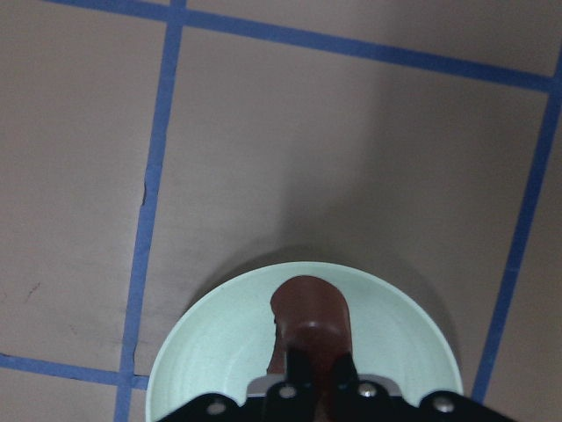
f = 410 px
Compute the depth of the surface at column 438, row 160 in camera coordinates.
a) 19 inches
b) 10 inches
b) 10 inches
How far off is the surface at column 18, row 384 from whoever took this picture?
a) 11 inches
b) 6 inches
a) 11 inches
What's the camera's distance to the surface at column 188, row 107?
a) 6 inches
b) 33 inches
c) 10 inches
d) 18 inches
c) 10 inches
distance from camera to the surface at column 406, row 204?
a) 10 inches
b) 21 inches
a) 10 inches
distance camera the surface at column 482, row 229
a) 19 inches
b) 10 inches
b) 10 inches
How far away from the viewer does the surface at column 106, row 75 sit?
a) 18 inches
b) 10 inches
b) 10 inches
